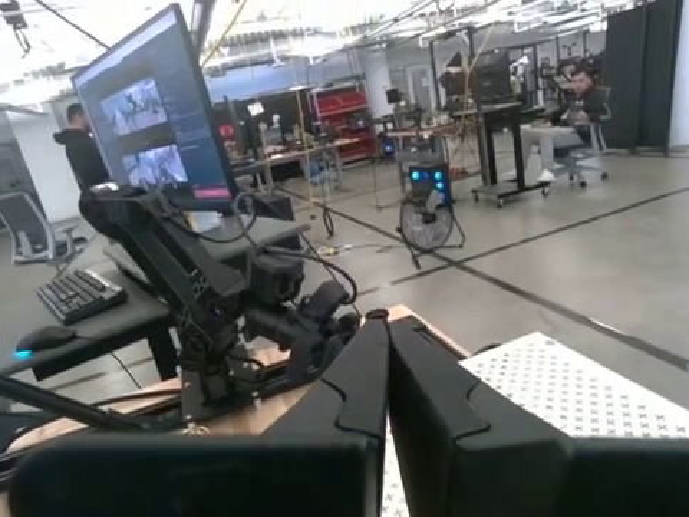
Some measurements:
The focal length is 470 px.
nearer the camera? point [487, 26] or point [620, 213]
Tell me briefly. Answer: point [620, 213]
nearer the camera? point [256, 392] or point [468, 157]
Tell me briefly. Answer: point [256, 392]
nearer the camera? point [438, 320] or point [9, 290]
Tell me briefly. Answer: point [438, 320]
